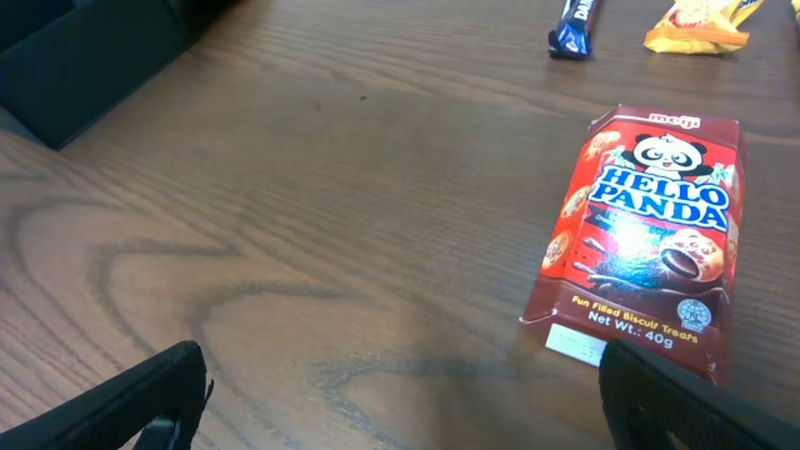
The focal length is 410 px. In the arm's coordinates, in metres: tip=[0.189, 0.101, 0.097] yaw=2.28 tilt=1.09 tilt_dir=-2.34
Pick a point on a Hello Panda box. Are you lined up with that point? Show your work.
Hello Panda box: at (638, 273)
Spot straight below the gripper: (437, 448)
Gap right in the picture ~ 0.091 m
Gap up in the picture ~ 0.057 m
Picture right, in the arm's axes = (cos(yaw), sin(yaw)) = (cos(2.28), sin(2.28)) = (-0.651, 0.759)
Picture up, in the arm's axes = (-sin(yaw), cos(yaw)) = (-0.759, -0.651)
Move = gap right * picture right + gap up * picture up = 0.091 * (-0.651, 0.759) + 0.057 * (-0.759, -0.651) = (-0.103, 0.032) m
Goal = tip + move = (0.189, 0.101) + (-0.103, 0.032) = (0.086, 0.133) m
Distance to move = sqrt((-0.103)**2 + 0.032**2) = 0.108 m
Lined up (within 0.02 m)? 0.108 >= 0.02, so no
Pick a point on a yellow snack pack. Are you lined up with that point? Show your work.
Yellow snack pack: at (695, 29)
Spot straight below the gripper: (437, 448)
Gap right in the picture ~ 0.203 m
Gap up in the picture ~ 0.262 m
Picture right, in the arm's axes = (cos(yaw), sin(yaw)) = (cos(2.28), sin(2.28)) = (-0.651, 0.759)
Picture up, in the arm's axes = (-sin(yaw), cos(yaw)) = (-0.759, -0.651)
Move = gap right * picture right + gap up * picture up = 0.203 * (-0.651, 0.759) + 0.262 * (-0.759, -0.651) = (-0.331, -0.016) m
Goal = tip + move = (0.189, 0.101) + (-0.331, -0.016) = (-0.142, 0.085) m
Distance to move = sqrt((-0.331)**2 + (-0.016)**2) = 0.331 m
Lined up (within 0.02 m)? 0.331 >= 0.02, so no
